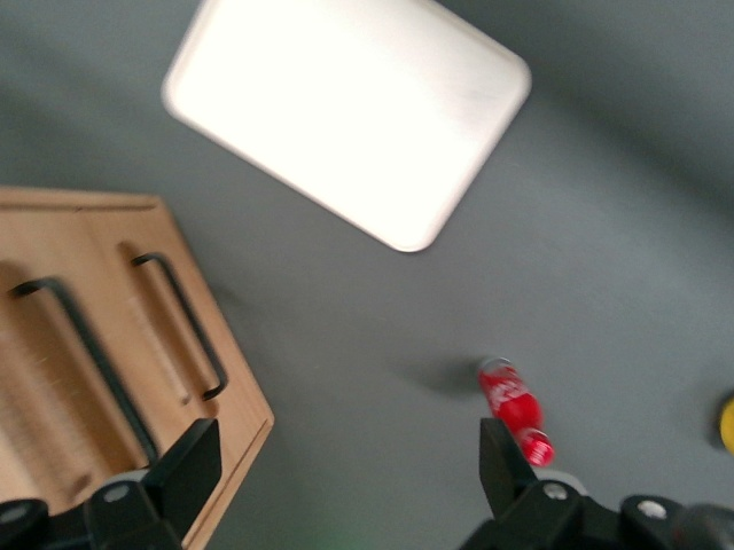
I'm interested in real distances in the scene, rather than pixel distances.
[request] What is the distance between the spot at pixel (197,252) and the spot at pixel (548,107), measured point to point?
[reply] 0.486 m
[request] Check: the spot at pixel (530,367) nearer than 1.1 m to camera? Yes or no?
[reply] Yes
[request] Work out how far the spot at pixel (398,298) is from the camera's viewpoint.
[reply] 0.589 m
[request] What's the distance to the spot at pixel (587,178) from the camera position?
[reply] 0.550 m
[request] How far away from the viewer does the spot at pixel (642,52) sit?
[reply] 0.523 m
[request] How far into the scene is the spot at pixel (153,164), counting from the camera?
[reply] 0.572 m
